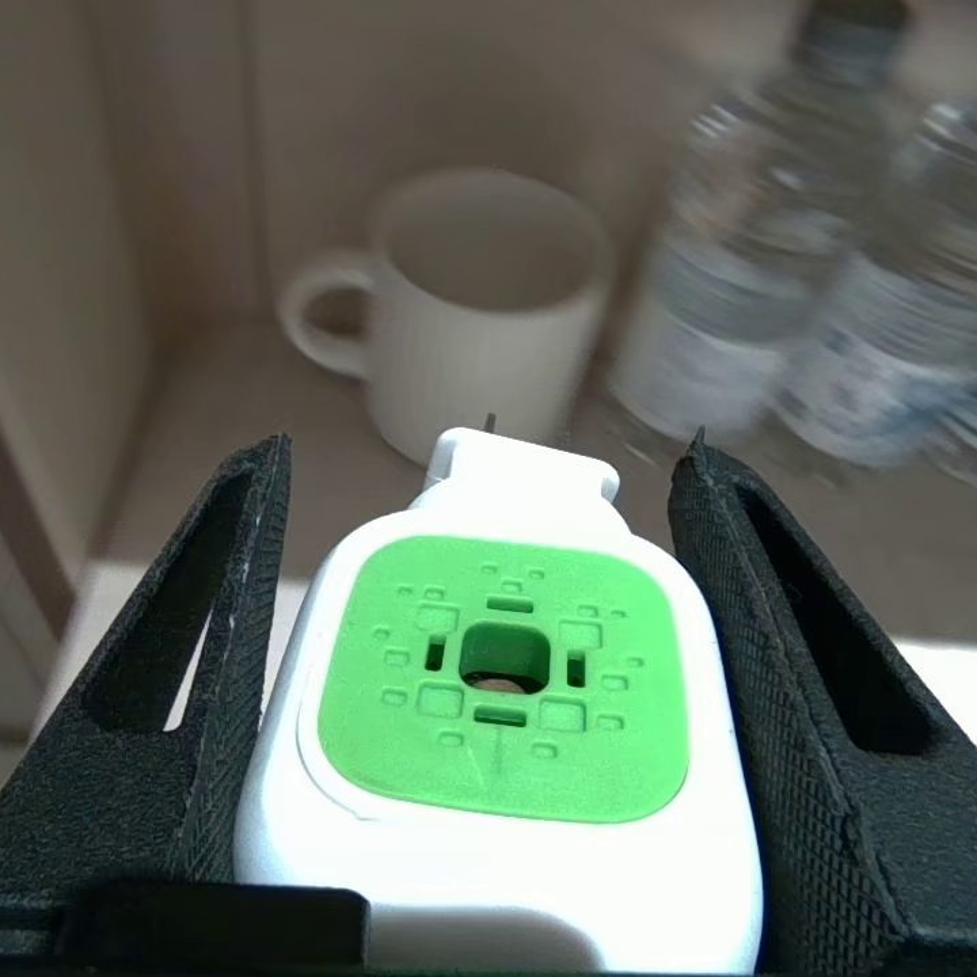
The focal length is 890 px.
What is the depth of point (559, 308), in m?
0.331
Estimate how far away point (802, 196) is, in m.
0.302
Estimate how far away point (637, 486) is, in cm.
39.0
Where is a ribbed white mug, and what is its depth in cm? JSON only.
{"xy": [485, 266], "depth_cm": 36.8}
